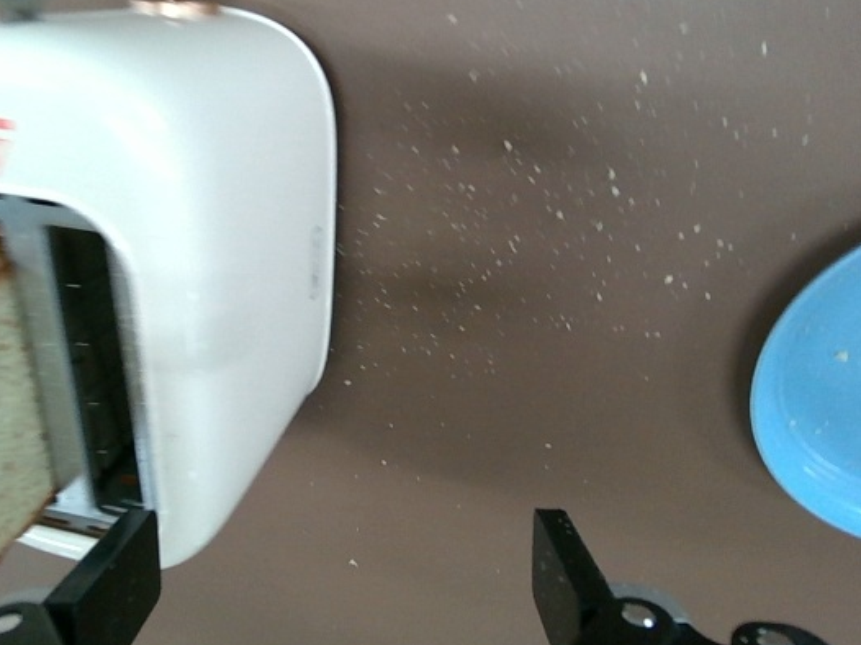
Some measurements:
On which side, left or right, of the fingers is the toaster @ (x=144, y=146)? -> left
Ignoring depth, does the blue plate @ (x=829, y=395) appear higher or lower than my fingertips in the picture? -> higher
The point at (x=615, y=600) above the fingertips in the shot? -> no
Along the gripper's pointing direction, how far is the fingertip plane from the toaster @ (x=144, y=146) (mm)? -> 34 millimeters
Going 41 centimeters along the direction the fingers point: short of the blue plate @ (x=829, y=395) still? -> no
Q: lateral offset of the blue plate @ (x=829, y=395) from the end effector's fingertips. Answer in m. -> 0.245 meters to the right
